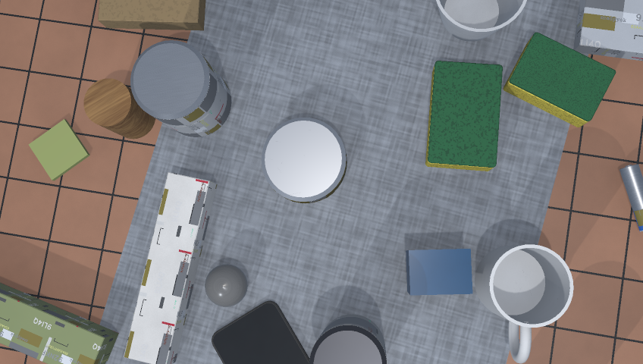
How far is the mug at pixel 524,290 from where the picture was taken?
0.724 meters
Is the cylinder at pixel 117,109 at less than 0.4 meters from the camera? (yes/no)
no
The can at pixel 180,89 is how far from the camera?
0.661 meters
